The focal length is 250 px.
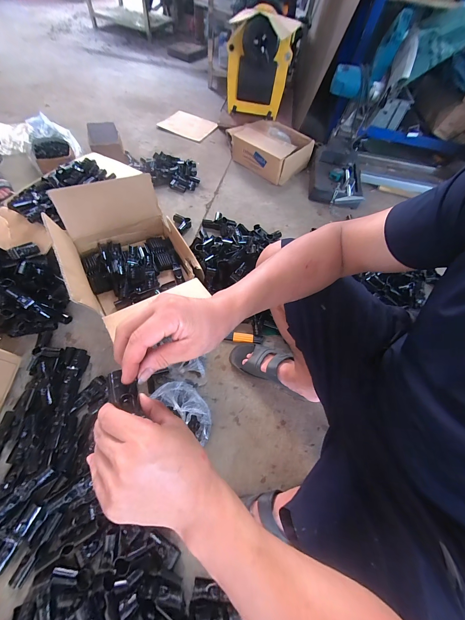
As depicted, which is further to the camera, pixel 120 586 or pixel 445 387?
pixel 120 586

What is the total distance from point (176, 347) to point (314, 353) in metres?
0.311

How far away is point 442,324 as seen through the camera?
25.6cm

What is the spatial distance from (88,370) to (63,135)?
4.200ft

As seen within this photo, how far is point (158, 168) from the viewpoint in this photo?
3.934 feet

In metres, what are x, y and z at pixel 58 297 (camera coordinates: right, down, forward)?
(-0.556, -0.041, 0.785)

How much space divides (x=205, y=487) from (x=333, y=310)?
360 millimetres

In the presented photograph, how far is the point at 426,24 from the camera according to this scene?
124.4 centimetres

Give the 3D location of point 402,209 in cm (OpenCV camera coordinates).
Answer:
(21.6, -12.8, 31.3)

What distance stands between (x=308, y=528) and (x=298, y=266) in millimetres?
374

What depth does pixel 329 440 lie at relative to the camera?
444mm

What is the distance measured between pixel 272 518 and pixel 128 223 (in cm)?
93.0

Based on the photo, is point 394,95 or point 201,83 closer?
point 394,95

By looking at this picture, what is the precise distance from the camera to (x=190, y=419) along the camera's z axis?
66.4 cm

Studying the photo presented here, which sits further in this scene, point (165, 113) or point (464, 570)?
point (165, 113)

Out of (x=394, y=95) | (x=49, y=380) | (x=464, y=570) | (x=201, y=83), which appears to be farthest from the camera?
(x=201, y=83)

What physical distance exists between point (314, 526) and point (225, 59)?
8.671 feet

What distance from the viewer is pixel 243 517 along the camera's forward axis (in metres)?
0.230

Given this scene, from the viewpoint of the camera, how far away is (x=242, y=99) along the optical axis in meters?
1.472

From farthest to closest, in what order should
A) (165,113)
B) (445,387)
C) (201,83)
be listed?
(201,83) → (165,113) → (445,387)

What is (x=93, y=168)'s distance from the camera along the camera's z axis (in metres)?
0.976

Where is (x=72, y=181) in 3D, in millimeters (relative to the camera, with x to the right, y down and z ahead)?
(-614, -494, 946)

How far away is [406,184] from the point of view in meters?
1.389
